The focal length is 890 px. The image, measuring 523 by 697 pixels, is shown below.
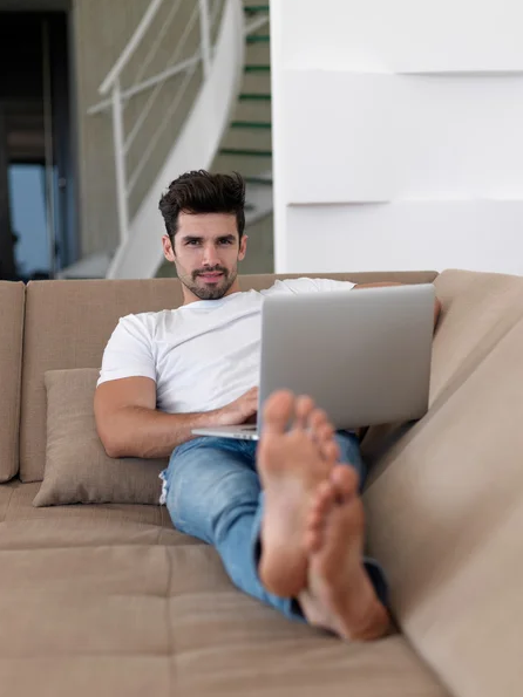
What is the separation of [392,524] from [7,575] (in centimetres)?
59

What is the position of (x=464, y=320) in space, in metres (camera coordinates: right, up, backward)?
(0.42, 0.06, -1.83)

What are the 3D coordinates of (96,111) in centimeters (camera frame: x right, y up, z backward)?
(-117, 169, -635)

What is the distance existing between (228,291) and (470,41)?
5.82 ft

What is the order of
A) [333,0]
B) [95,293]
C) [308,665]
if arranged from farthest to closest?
[333,0] → [95,293] → [308,665]

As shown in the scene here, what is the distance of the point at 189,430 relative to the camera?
1.70 metres

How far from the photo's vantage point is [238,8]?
4.70 m

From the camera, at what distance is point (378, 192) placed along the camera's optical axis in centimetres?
329

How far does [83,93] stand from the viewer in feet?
21.0

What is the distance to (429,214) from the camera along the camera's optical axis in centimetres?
333

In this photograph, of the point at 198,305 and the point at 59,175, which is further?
the point at 59,175

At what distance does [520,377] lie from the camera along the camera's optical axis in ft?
4.65

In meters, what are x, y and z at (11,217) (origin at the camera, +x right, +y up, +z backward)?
(-1.90, 1.00, -6.77)

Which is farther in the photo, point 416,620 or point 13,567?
point 13,567

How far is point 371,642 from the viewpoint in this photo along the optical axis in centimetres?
112

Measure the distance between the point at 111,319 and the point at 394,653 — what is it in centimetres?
120

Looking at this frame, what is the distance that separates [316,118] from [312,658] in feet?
8.07

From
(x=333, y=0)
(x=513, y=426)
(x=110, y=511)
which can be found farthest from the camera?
(x=333, y=0)

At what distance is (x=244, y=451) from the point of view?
167 cm

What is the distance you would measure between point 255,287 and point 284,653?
1.23m

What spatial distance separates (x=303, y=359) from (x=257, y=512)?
0.29 meters

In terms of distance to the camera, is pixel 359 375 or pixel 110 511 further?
pixel 110 511

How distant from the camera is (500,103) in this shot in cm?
333
